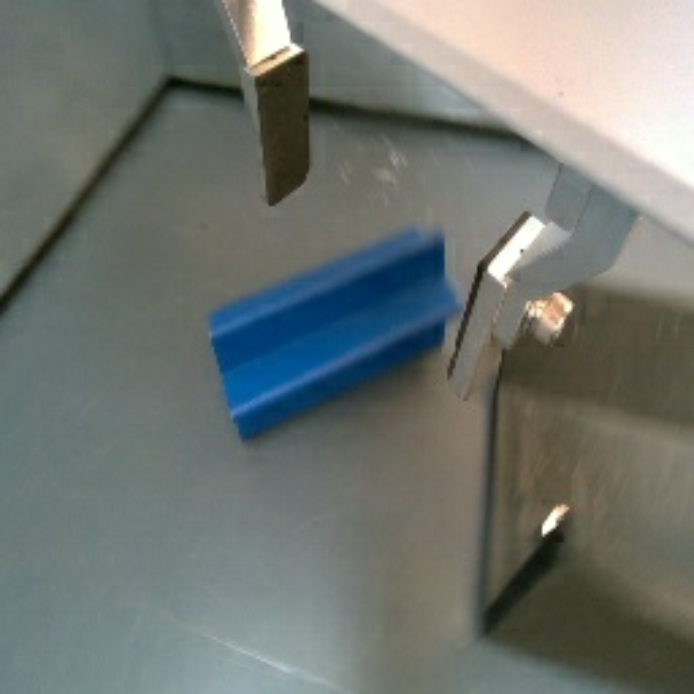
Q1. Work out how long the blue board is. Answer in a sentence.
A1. That's around 9.8 cm.

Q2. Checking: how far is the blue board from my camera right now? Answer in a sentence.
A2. It's 17.0 cm away.

